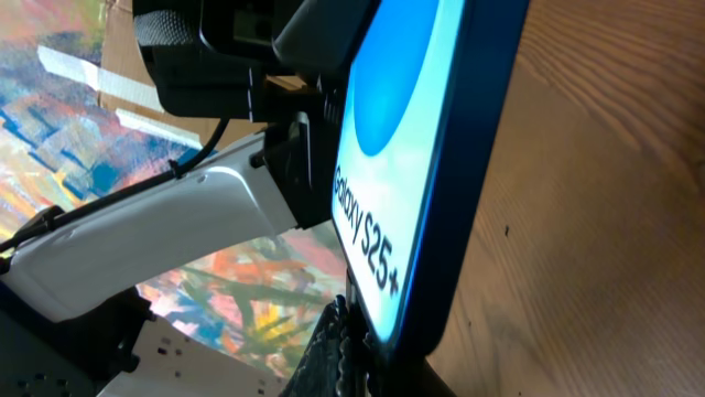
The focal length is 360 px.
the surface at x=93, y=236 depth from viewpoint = 227 millimetres
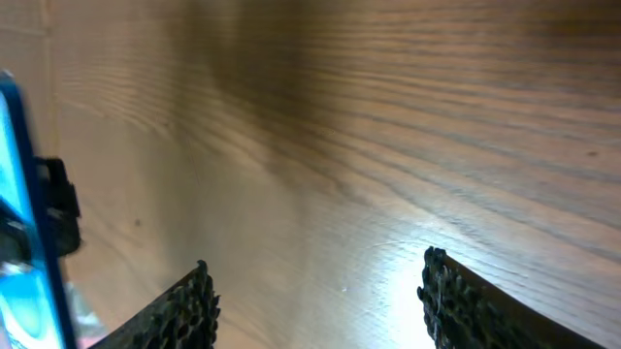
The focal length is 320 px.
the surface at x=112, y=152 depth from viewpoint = 518 millimetres
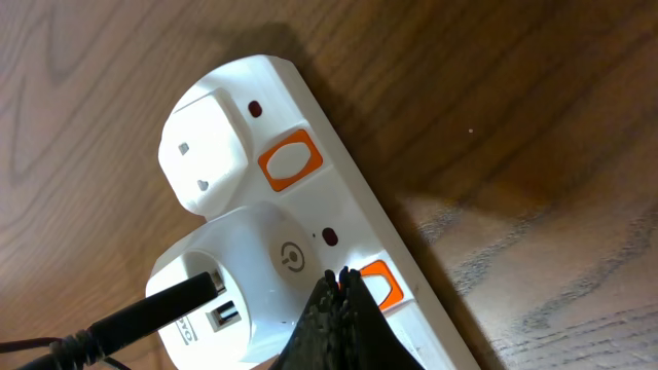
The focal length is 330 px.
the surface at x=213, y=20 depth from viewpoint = 165 millimetres
